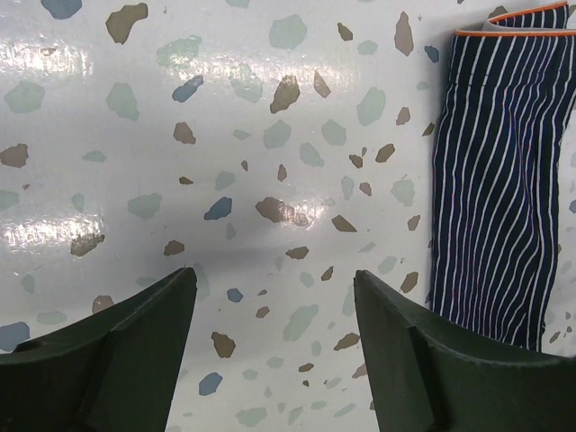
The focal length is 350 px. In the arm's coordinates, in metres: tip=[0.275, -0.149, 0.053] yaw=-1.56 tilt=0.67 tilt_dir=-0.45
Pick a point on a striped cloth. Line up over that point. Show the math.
Striped cloth: pixel (510, 92)
Going straight down, the gripper lands at: (250, 245)
Error right in the image ≈ 0.151 m
Error up in the image ≈ 0.082 m
Image right, in the arm's axes = (cos(yaw), sin(yaw)) = (cos(-1.56), sin(-1.56)) = (0.011, -1.000)
Image up, in the arm's axes = (-sin(yaw), cos(yaw)) = (1.000, 0.011)
Move = error right * image right + error up * image up = 0.151 * (0.011, -1.000) + 0.082 * (1.000, 0.011) = (0.084, -0.150) m
Target = tip + move = (0.275, -0.149) + (0.084, -0.150) = (0.359, -0.299) m
Distance to move = sqrt(0.084^2 + (-0.150)^2) = 0.172 m
Lined up before the move (within 0.02 m)? 0.172 >= 0.02, so no
